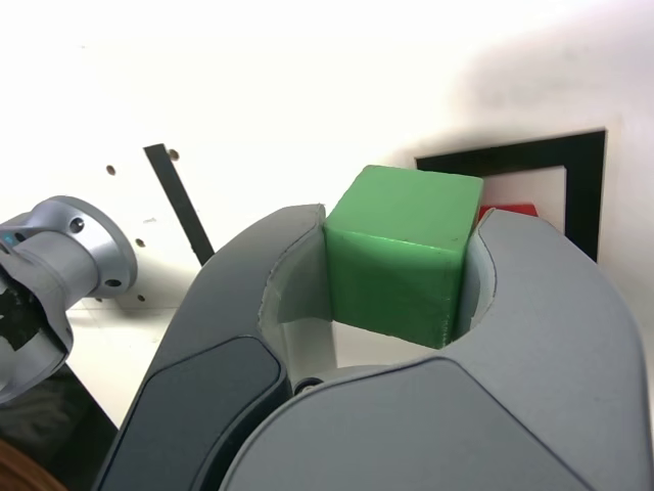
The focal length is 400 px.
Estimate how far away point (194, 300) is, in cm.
8.8
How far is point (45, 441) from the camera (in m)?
0.704
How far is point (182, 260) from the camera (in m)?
0.343
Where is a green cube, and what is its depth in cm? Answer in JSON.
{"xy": [399, 229], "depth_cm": 10.6}
